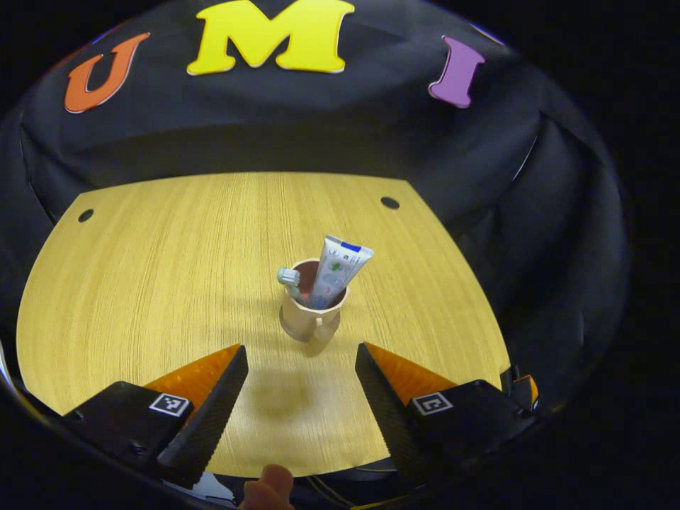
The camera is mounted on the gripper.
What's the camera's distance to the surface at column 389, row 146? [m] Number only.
0.430
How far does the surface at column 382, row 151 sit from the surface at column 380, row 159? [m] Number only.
0.025
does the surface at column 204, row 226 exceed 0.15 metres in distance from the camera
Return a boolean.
True
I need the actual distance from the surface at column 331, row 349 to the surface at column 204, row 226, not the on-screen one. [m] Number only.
0.304
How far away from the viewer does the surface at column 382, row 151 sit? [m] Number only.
0.438
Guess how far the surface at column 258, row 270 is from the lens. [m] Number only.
0.318
